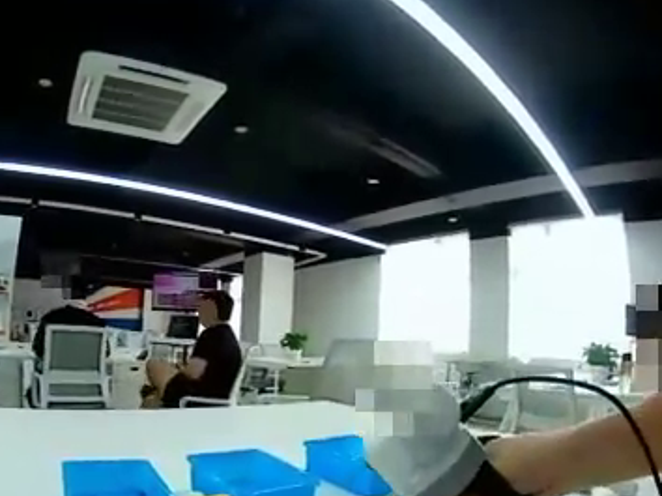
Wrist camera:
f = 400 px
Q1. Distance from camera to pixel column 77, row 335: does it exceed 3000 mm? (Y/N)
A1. N

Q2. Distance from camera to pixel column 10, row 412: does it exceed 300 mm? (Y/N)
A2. Y

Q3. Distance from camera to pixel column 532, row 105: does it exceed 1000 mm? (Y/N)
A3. Y

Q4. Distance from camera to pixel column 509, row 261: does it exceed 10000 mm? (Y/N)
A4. N

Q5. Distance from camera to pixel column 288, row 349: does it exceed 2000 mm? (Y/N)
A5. Y

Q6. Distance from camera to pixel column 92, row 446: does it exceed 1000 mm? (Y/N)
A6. N

